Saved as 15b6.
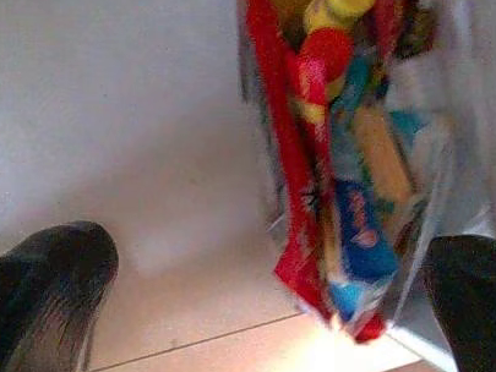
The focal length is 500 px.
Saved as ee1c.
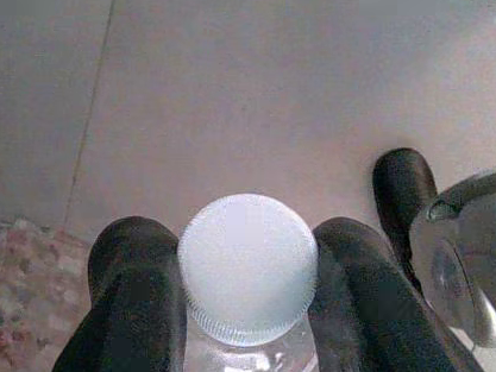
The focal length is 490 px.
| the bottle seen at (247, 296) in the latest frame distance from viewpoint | 8.6 centimetres. |
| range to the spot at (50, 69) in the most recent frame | 65.2 centimetres. |
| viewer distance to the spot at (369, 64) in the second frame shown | 59.9 centimetres. |
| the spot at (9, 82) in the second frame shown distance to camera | 66.1 centimetres. |
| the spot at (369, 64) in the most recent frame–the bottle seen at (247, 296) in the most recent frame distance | 55.6 centimetres. |
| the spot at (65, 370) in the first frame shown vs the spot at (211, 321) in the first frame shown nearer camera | The spot at (65, 370) in the first frame shown. |
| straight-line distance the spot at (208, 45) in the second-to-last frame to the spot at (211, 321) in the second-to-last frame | 34.4 centimetres. |
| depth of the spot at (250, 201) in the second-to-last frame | 61.9 centimetres. |
